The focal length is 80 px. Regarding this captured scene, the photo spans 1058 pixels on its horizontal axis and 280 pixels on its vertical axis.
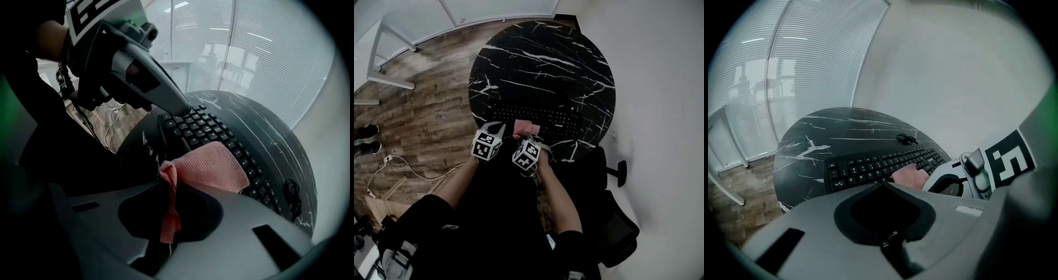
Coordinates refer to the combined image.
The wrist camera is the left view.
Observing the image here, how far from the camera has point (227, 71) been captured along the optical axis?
769mm

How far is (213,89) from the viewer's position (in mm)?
1064

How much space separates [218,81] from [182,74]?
66.7 centimetres

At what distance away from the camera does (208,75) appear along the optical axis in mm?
995

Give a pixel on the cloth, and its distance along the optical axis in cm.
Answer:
[210,166], 11.5 cm

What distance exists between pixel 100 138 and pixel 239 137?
5.052ft

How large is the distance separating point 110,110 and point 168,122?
189.7cm

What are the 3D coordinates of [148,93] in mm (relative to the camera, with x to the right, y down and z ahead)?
(-27, -46, 77)

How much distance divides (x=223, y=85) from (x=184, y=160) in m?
1.29

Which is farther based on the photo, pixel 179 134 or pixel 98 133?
pixel 98 133

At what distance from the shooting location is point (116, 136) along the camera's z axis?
1044 mm

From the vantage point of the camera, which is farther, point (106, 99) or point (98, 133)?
point (98, 133)

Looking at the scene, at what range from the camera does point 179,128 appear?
6.04 inches

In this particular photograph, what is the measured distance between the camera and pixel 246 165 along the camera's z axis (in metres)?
0.10

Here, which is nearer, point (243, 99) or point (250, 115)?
point (250, 115)

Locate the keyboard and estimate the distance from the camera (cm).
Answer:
[208, 129], 14.9 cm

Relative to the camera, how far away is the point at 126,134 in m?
1.07

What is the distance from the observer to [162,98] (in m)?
0.08

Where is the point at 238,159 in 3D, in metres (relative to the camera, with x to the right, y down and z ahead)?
(0.102, 0.034, 0.112)
